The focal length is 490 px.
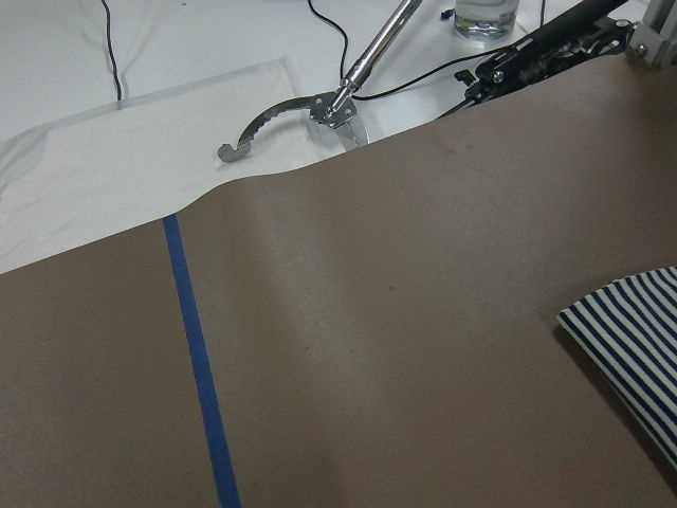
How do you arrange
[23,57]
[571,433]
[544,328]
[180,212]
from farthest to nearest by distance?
[23,57] → [180,212] → [544,328] → [571,433]

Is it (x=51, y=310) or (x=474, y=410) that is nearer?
(x=474, y=410)

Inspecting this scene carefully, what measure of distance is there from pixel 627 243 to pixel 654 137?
9.3 centimetres

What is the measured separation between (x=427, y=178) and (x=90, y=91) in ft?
1.55

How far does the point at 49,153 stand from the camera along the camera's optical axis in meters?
0.55

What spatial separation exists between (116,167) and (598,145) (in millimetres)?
456

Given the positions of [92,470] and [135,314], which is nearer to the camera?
[92,470]

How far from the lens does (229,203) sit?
0.34 meters

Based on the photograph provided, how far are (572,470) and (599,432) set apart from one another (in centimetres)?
2.4

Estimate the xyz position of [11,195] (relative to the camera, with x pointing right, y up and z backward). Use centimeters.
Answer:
(-34.9, 6.6, -52.1)

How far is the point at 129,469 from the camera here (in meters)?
0.26

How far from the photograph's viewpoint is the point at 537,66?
47.6 cm

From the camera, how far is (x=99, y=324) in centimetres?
31.0

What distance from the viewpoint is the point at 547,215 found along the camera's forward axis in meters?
0.31

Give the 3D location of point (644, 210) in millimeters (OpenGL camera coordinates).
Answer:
(190, 29, -305)

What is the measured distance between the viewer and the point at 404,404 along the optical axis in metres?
0.26

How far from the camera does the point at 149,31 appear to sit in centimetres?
65.6

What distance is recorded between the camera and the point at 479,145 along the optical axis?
34.8cm

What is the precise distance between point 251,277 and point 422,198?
0.12 meters

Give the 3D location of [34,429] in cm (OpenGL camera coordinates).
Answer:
(-17.4, -9.8, -28.0)

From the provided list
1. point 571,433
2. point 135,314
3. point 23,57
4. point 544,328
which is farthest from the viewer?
point 23,57

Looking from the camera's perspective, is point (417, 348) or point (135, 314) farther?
point (135, 314)

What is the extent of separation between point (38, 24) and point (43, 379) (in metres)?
0.62
